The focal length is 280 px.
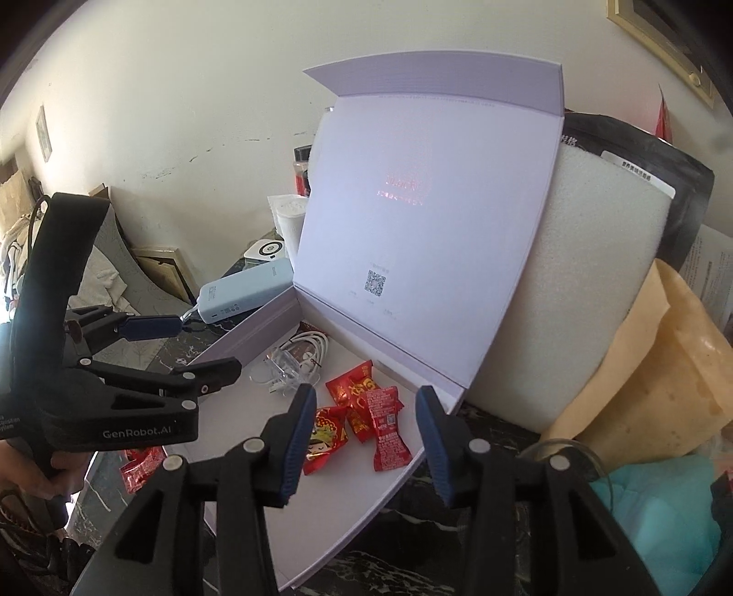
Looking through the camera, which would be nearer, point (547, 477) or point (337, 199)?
point (547, 477)

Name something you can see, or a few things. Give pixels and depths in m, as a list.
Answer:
- red candies (366, 412): 0.242 m

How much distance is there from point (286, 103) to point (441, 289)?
421mm

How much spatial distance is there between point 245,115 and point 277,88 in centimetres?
9.0

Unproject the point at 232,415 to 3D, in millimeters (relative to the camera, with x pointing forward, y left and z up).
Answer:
(268, 143, -105)

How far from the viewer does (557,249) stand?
0.513 feet

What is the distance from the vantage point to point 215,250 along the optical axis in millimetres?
688

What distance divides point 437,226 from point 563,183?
102mm

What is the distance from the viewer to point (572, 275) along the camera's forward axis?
156mm

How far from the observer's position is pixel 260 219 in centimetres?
56.3

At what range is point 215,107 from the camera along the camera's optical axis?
15.30 inches

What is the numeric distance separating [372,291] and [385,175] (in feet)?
0.340

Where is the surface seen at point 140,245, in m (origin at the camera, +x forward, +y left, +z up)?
(0.821, 0.876, 0.281)

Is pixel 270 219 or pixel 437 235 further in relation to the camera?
pixel 270 219

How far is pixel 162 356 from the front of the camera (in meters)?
0.334

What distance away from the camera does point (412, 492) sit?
8.25 inches

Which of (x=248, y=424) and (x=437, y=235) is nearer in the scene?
(x=437, y=235)

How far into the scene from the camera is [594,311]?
6.05 inches
